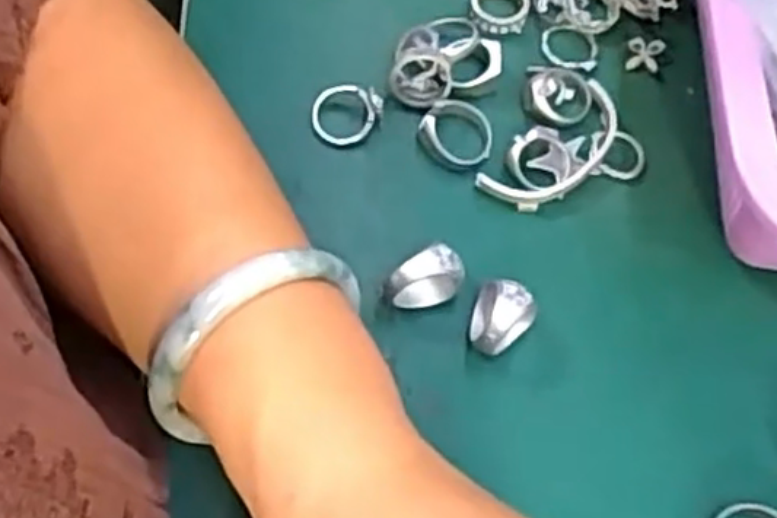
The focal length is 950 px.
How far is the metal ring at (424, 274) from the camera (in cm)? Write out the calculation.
Endpoints: (385, 280), (465, 280)
Actual size ≈ 2.7 cm
Size in the image = 465 − 385 = 80 px
Distance from the camera = focal length × actual size / size in the image = 950 × 2.7 / 80 = 32.1 cm
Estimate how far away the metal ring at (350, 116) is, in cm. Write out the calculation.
Endpoints: (309, 113), (382, 113)
Actual size ≈ 2.7 cm
Size in the image = 382 − 309 = 73 px
Distance from the camera = focal length × actual size / size in the image = 950 × 2.7 / 73 = 35.1 cm
